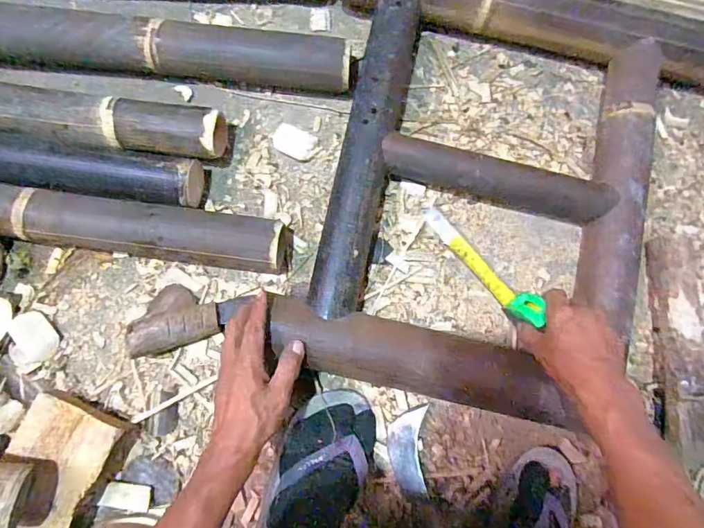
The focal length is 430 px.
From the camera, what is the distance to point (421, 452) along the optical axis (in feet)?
1.848

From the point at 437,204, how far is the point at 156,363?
17.19 inches

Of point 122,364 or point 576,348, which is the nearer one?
point 576,348

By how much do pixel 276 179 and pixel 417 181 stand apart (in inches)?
7.82

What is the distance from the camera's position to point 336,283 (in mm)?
526

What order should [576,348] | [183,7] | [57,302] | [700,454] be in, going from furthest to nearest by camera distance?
[183,7]
[57,302]
[700,454]
[576,348]

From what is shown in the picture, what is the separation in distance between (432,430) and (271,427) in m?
0.232

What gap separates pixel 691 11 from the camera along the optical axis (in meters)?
0.570

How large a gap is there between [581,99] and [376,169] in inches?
13.51

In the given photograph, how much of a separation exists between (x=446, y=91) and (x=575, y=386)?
17.20 inches

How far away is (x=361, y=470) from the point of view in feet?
1.698

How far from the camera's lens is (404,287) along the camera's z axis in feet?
1.942

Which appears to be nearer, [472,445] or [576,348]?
[576,348]

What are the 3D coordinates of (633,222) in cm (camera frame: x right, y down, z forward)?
(35.6, -5.3, 54.7)

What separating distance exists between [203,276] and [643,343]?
0.600 meters

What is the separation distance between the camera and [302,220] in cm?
60.8

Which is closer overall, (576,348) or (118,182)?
(576,348)

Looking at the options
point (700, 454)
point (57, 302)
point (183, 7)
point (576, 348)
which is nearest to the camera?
point (576, 348)

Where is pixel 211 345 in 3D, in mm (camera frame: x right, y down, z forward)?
(-187, 109, 579)

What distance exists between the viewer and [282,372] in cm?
46.9

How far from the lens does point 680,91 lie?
62.6 cm

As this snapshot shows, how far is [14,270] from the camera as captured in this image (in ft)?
1.912

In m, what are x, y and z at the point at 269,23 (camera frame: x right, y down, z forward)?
(-0.121, -0.351, 0.634)
